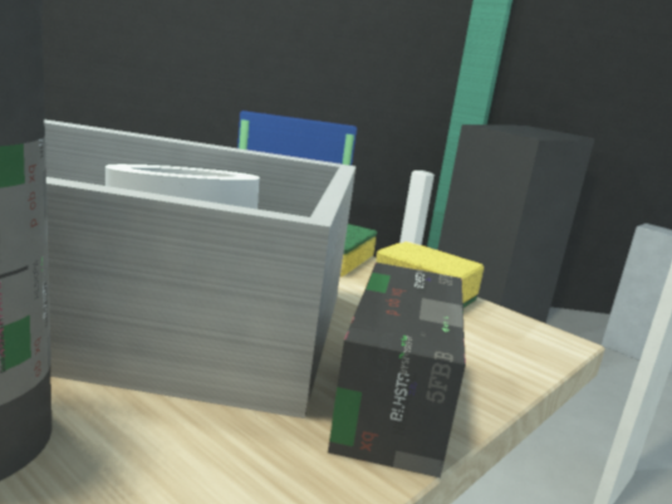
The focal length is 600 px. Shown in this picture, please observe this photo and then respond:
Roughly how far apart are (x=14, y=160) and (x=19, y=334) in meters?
0.078

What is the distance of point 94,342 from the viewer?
0.357 meters

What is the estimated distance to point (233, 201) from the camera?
410 mm

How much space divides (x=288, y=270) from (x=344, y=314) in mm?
188

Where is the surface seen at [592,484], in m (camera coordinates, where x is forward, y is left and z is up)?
(1.743, -0.753, -0.683)

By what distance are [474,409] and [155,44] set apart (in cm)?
270.8

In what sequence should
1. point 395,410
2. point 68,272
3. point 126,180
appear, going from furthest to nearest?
point 126,180, point 68,272, point 395,410

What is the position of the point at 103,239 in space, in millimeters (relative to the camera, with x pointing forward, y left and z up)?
(337, 129, 7)

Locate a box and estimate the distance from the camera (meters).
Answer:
(401,371), 0.307 meters

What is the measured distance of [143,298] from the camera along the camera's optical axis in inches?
13.58

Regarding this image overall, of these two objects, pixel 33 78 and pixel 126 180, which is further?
pixel 126 180

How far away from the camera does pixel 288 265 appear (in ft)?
1.084

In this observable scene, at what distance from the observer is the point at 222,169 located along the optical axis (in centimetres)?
51.1

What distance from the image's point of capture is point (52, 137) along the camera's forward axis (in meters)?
0.518

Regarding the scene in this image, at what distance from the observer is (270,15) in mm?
2687

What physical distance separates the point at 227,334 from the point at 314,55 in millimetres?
2568

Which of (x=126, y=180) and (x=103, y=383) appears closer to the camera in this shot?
(x=103, y=383)

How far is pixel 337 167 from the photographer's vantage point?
0.501 metres
